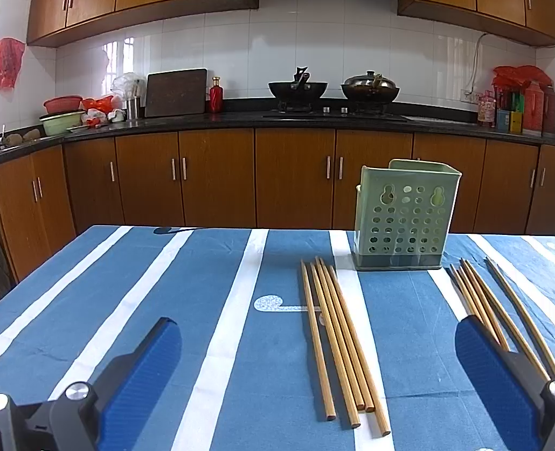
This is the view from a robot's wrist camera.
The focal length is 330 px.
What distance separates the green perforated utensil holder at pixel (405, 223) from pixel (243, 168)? The estimated distance from pixel (243, 168) to the green perforated utensil holder at pixel (405, 223) is 1.24 metres.
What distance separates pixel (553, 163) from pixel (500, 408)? The estimated distance from pixel (500, 408) to pixel (553, 163) is 2.05 metres.
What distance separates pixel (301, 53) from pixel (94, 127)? The estimated distance from pixel (94, 127) to pixel (301, 53) is 1.37 metres.
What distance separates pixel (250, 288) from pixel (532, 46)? The estimated distance from pixel (532, 46) to pixel (250, 288) is 2.60 metres.
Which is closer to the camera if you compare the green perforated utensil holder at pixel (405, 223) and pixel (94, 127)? Of the green perforated utensil holder at pixel (405, 223) and pixel (94, 127), the one in front from the camera's view is the green perforated utensil holder at pixel (405, 223).
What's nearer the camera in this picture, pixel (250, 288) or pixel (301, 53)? Comparing how far pixel (250, 288) and pixel (301, 53) are from the camera, the nearer is pixel (250, 288).
